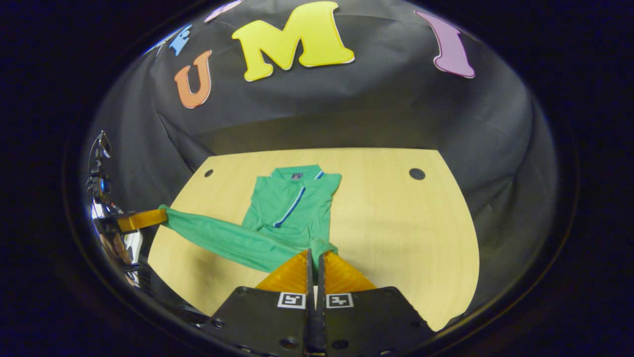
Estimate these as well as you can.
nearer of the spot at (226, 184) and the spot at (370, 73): The spot at (370, 73).
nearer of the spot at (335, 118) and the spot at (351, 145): The spot at (335, 118).
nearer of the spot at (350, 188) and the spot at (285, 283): The spot at (285, 283).
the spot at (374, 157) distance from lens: 52 centimeters.
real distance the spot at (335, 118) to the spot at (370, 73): 20 centimeters.
